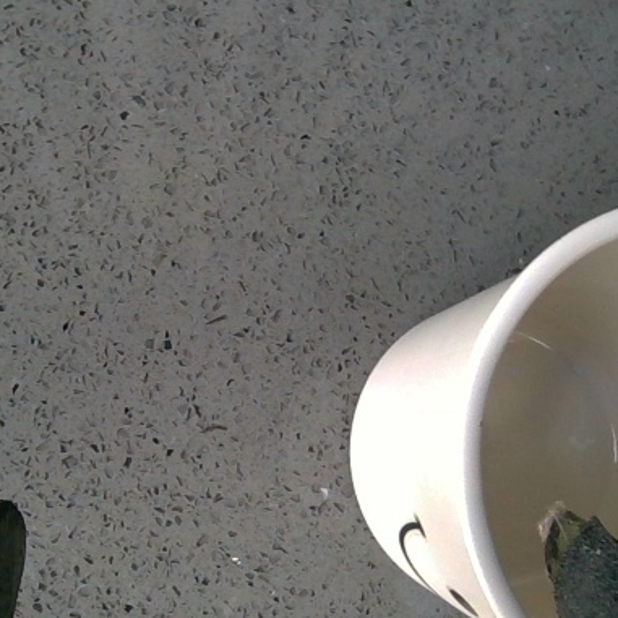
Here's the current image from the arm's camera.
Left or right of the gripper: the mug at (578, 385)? right
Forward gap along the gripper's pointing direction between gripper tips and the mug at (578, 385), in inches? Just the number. 3.3
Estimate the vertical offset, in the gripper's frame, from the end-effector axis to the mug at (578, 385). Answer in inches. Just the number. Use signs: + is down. 0.9
